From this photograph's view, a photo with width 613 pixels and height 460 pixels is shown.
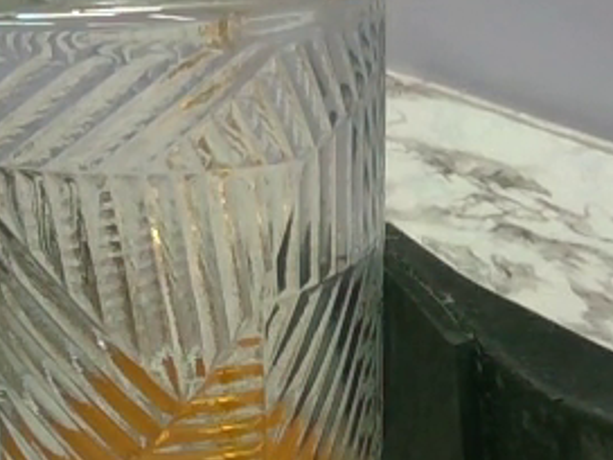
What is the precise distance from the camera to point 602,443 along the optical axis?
65mm

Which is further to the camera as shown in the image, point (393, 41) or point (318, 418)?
point (393, 41)

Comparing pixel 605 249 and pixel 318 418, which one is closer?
pixel 318 418

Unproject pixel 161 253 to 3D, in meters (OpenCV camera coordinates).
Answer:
(-0.014, 0.002, 0.086)

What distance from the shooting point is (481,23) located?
67.7 centimetres

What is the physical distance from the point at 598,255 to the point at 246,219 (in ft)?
1.640

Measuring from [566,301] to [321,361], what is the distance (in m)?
0.447

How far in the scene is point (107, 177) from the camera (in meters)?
0.082

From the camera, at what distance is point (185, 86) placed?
81 mm

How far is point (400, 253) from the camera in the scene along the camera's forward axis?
123 mm

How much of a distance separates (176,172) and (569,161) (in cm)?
58.8

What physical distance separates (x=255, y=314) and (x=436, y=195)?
51.6cm

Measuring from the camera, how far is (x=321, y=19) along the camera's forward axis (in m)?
0.087

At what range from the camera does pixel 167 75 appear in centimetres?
8.0

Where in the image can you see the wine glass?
(116, 294)

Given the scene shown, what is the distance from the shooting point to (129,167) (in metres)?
0.082

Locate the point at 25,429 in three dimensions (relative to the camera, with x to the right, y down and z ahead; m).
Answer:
(-0.029, 0.021, 0.091)

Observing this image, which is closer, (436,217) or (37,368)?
(37,368)
